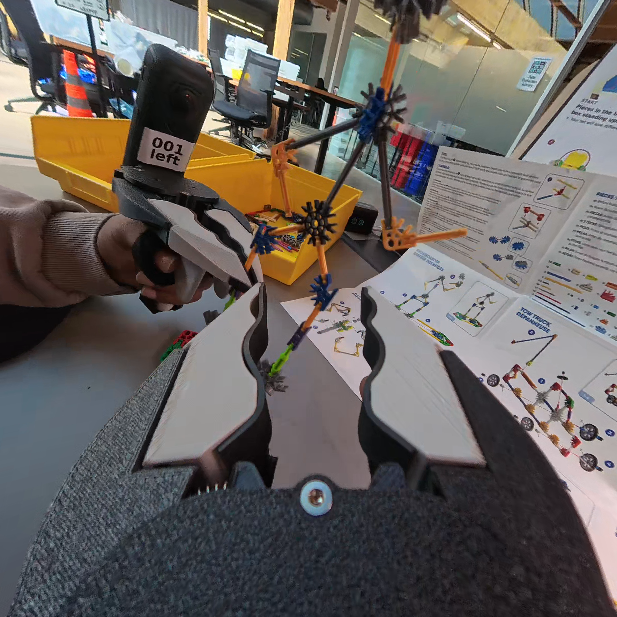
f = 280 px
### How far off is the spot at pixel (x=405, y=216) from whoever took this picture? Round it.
3.67 meters

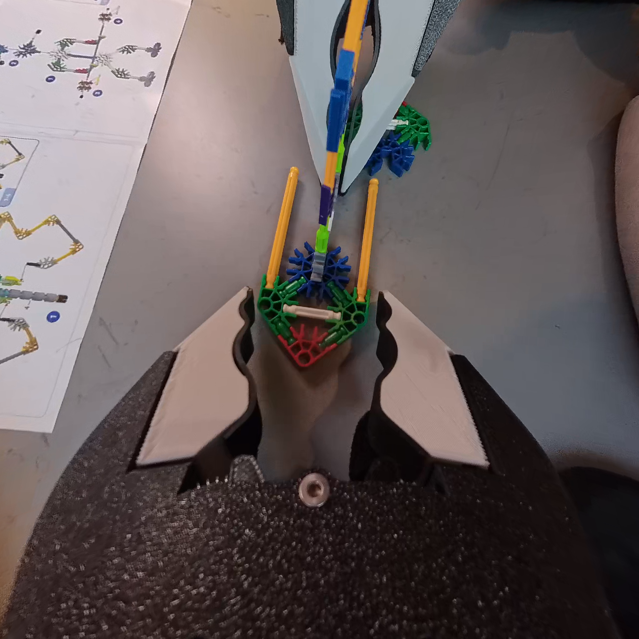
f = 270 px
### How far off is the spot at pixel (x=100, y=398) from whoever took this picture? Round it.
0.14 meters

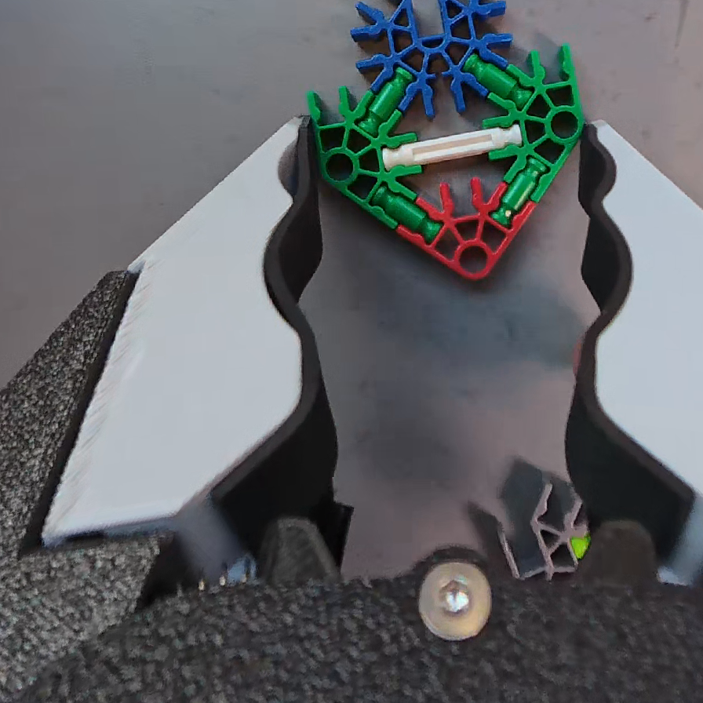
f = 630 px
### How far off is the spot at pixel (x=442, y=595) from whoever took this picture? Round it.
0.06 meters

